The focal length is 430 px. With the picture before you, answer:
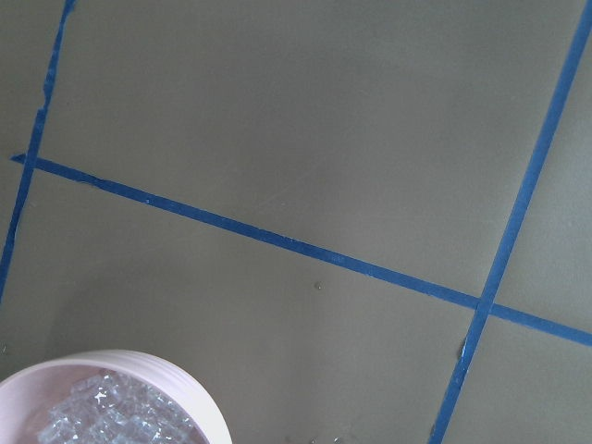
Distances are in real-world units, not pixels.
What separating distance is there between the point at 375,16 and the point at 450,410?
0.321 m

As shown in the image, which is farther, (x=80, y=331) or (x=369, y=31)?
(x=80, y=331)

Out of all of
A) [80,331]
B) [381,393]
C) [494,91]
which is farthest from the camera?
[80,331]

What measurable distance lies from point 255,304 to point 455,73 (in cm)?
24.4

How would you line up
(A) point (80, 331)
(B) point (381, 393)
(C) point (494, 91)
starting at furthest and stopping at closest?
(A) point (80, 331) > (B) point (381, 393) > (C) point (494, 91)

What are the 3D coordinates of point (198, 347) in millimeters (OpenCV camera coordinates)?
(-85, 109, 368)

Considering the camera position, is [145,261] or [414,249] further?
[145,261]

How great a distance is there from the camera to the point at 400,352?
0.349 metres

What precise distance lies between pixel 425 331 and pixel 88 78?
352mm

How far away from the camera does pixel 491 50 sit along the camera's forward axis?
32.7 centimetres

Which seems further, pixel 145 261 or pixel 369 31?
pixel 145 261

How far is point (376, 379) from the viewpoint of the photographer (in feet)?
1.155

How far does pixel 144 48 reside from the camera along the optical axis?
1.170ft

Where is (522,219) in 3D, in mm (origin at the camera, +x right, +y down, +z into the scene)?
(175, -1, 332)

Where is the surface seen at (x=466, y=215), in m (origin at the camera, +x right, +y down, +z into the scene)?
(0.133, -0.004, 0.336)

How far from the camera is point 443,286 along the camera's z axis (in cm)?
34.2

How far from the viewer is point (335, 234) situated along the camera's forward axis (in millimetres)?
349

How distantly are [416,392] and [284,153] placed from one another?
0.224m

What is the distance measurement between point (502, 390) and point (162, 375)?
26.3 centimetres

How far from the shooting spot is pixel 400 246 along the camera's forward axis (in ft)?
1.127

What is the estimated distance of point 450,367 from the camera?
1.132 ft

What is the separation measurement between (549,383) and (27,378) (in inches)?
15.28

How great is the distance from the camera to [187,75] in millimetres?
354
